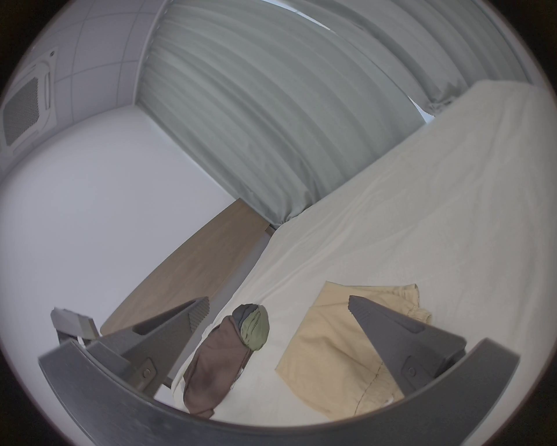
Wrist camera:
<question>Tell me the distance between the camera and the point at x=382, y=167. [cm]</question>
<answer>64.0 cm from the camera.</answer>
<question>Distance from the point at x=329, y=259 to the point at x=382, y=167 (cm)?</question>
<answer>Straight line: 56.2 cm.</answer>
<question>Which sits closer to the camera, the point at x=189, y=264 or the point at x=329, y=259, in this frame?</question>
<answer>The point at x=329, y=259 is closer.</answer>
